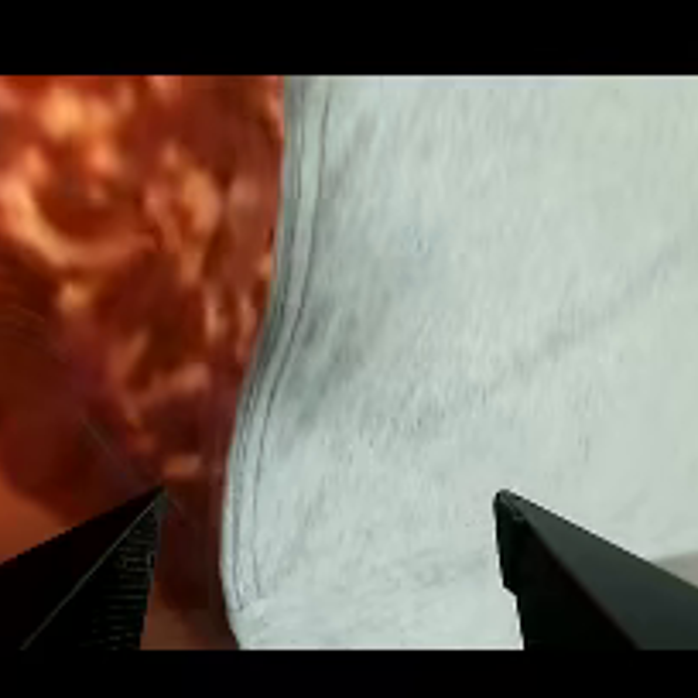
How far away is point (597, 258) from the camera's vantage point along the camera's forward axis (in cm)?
30.7

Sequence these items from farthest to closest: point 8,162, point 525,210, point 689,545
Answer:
point 689,545, point 525,210, point 8,162

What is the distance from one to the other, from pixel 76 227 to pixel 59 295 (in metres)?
0.016

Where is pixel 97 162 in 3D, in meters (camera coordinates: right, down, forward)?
(-0.054, -0.040, 0.176)

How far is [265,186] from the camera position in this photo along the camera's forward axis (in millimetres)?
204

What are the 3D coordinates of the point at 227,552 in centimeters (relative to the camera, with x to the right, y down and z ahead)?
(-3.8, 6.3, 25.3)

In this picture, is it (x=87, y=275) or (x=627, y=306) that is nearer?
(x=87, y=275)

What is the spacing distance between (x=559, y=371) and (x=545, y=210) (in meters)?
0.074

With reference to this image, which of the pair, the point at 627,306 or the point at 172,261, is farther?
the point at 627,306

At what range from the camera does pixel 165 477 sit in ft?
0.738

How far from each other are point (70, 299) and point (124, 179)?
3.0cm

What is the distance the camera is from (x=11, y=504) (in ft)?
0.657

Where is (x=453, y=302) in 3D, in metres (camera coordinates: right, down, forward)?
(0.034, -0.015, 0.268)

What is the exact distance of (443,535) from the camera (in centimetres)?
32.1

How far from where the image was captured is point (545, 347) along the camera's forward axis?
311mm

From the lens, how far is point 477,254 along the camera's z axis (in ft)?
0.870

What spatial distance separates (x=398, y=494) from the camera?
0.293 metres

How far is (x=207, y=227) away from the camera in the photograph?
19.9 cm

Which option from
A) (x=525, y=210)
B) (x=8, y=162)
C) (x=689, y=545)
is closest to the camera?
(x=8, y=162)

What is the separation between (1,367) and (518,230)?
0.546ft

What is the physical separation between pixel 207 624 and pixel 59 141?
16.2 cm

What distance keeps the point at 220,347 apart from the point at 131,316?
28mm

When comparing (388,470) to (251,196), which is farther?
(388,470)
